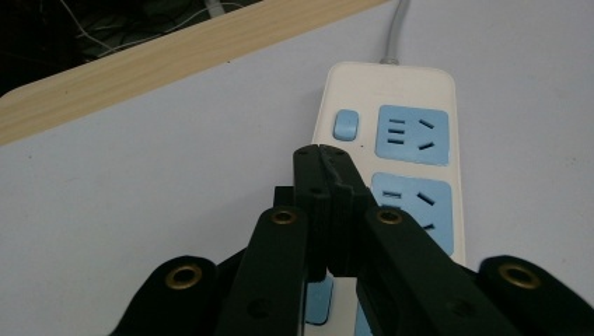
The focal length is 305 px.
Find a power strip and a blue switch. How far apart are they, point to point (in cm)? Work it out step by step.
Power strip: at (408, 140), depth ≈ 14.9 cm
Blue switch: at (346, 125), depth ≈ 15.6 cm
Offset in the image plane ≈ 3.0 cm
Depth offset = 15.6 - 14.9 = 0.7 cm
Straight-line distance = sqrt(offset in the image plane^2 + depth offset^2) = sqrt(3.0^2 + 0.7^2) = 3.1 cm
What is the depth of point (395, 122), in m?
0.16
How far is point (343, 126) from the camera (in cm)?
15.5
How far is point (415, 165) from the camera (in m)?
0.14
